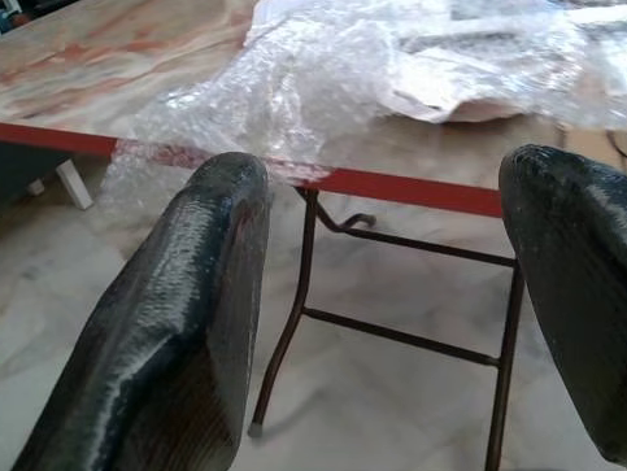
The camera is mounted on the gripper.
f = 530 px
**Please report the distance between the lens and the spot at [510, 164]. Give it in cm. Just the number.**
9.4

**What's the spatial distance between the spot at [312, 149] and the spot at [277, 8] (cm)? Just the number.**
20.1

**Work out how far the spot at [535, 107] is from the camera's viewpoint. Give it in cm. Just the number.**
24.5

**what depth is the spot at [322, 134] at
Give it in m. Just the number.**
0.282

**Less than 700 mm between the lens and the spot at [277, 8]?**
Yes

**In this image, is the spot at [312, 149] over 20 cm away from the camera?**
Yes

